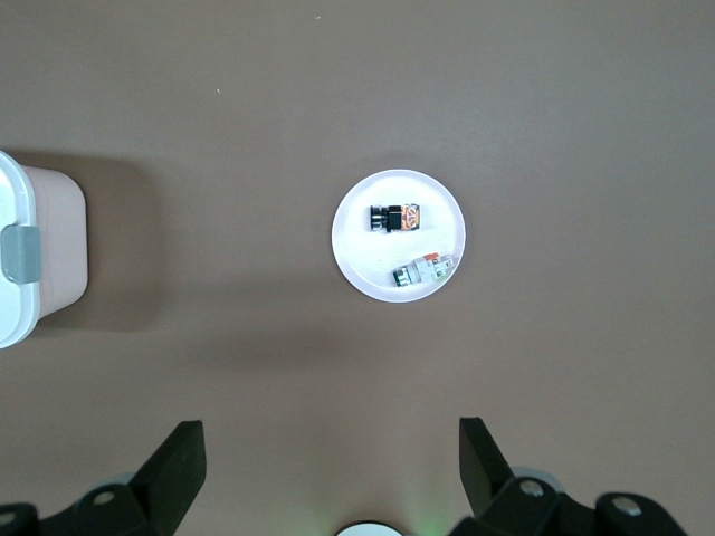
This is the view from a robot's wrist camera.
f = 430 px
Q1. What's the camera's distance to the spot at pixel (x=294, y=24) in centimeters?
A1. Somewhere near 57.4cm.

Q2. How much distance lies between the spot at pixel (x=454, y=437) and the spot at pixel (x=273, y=172), point to point in centimeters?
A2. I'd say 47.6cm.

Q3. Could you estimate how far the spot at pixel (x=258, y=317) is from the camera in centimeters?
A3. Roughly 64.0cm from the viewpoint.

Q4. which is deeper the spot at pixel (x=38, y=235) or the spot at pixel (x=565, y=174)
A4. That's the spot at pixel (x=565, y=174).

Q5. Give me the depth of the spot at pixel (x=454, y=437). Answer in centimeters.
A5. About 65.6cm from the camera.

Q6. How far is it from the spot at pixel (x=565, y=174) over to the spot at pixel (x=683, y=337) in centimeters?
A6. Looks like 29.5cm.

Q7. Would you say the spot at pixel (x=683, y=337) lies more than 50cm from where the camera is?
A7. Yes.

Q8. dist the spot at pixel (x=38, y=235) to the spot at pixel (x=258, y=317) in centimeters?
A8. Close to 28.6cm.

